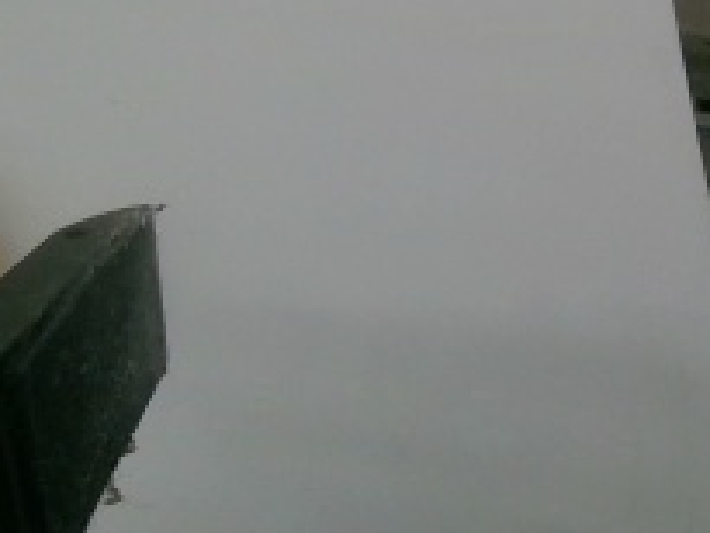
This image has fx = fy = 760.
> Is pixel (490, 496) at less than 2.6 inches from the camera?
No.
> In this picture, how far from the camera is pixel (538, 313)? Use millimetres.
Depth: 155 millimetres.
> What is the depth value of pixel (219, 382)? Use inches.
About 5.9 inches.
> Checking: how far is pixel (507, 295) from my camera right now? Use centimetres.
Roughly 15.9 centimetres from the viewpoint.
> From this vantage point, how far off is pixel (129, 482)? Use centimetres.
The camera is 13.6 centimetres from pixel (129, 482).
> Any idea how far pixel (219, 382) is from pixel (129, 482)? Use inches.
Best guess: 0.9 inches.
